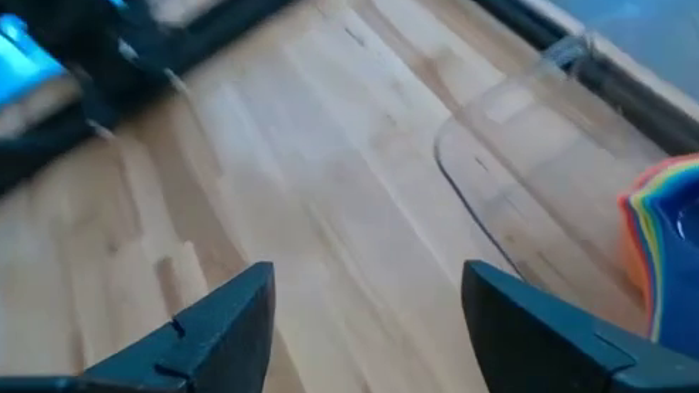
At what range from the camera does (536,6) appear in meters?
0.428

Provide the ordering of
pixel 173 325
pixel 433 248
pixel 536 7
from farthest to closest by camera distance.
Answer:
pixel 536 7 > pixel 433 248 > pixel 173 325

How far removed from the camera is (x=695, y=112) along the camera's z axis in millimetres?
338

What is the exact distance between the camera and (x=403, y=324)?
1.130 ft

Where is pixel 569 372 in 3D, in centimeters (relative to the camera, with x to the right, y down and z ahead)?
(3.2, 2.6, 6.8)

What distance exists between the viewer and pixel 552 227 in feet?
1.136

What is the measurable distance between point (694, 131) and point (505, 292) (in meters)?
0.331

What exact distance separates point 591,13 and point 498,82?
0.339 feet

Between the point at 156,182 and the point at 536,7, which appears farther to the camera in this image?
the point at 156,182

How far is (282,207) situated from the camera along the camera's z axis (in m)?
0.425

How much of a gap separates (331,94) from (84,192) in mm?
302

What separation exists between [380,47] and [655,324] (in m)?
0.350

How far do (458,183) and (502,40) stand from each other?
156mm

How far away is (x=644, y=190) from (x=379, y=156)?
0.210 m

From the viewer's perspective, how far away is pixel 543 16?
1.381 ft

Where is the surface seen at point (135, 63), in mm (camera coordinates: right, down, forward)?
(-245, -153, 521)

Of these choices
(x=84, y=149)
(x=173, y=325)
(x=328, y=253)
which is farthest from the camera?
(x=84, y=149)

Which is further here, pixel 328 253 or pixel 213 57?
pixel 213 57

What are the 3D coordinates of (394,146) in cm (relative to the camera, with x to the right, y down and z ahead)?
(4.1, -4.5, 42.0)

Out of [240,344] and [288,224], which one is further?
[288,224]

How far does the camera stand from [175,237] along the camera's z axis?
444 millimetres

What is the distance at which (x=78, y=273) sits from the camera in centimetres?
45.9

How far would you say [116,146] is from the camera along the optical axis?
0.531 m
